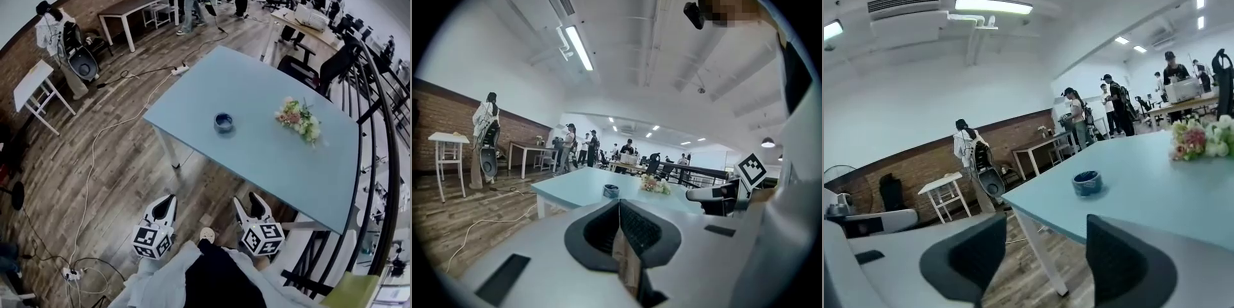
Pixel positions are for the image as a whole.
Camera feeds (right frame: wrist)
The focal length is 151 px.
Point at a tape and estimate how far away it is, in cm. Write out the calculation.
Location: (1087, 183)
Endpoints: (1073, 188), (1102, 179)
Span in pixels = √((1102 − 1073)² + (188 − 179)²) = 30 px
True span ≈ 8.6 cm
Depth = focal length × true span ÷ span in pixels = 151 × 8.6 ÷ 30 = 43.3 cm
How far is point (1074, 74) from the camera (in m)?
4.47
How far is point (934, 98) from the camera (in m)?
2.47
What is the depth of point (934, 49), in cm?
233.8
